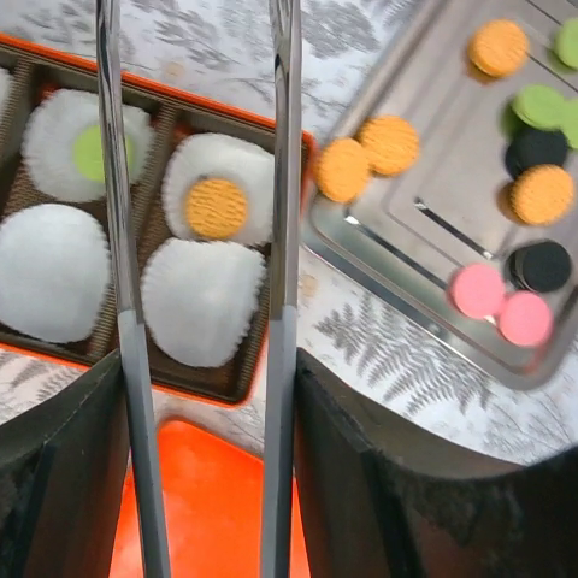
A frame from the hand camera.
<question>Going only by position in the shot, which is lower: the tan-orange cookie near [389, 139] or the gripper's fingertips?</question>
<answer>the gripper's fingertips</answer>
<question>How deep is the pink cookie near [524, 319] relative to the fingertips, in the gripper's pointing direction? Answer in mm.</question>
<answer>175 millimetres</answer>
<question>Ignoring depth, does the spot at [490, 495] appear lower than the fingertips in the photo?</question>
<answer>yes</answer>
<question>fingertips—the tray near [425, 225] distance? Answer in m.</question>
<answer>0.34 metres</answer>
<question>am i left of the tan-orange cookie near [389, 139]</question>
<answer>yes</answer>
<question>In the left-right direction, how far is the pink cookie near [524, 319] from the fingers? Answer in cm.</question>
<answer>26 centimetres to the right</answer>
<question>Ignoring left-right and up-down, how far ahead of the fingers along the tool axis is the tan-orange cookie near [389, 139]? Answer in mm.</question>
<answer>282 millimetres</answer>
